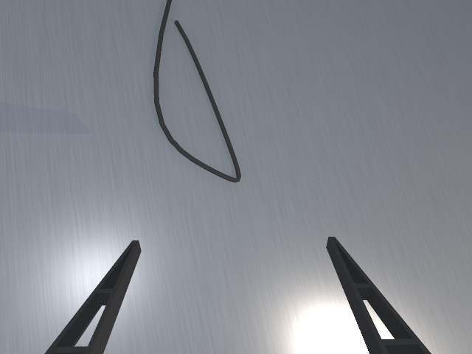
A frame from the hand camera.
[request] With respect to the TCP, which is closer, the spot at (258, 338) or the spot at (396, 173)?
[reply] The spot at (258, 338).
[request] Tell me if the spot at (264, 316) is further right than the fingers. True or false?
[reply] True.
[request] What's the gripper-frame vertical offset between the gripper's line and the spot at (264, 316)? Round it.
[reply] Down: 10 centimetres.
